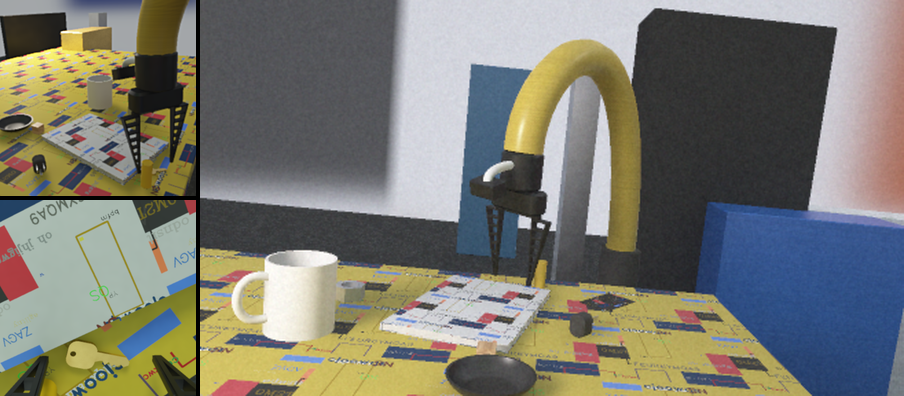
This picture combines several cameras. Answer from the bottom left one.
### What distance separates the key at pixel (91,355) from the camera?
17.8 cm

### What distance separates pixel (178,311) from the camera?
17.7 cm

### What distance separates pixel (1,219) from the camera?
14.0 cm

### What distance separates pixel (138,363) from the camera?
18.7 cm

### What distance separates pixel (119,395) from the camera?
19.4 cm

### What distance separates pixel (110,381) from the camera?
18.9 cm

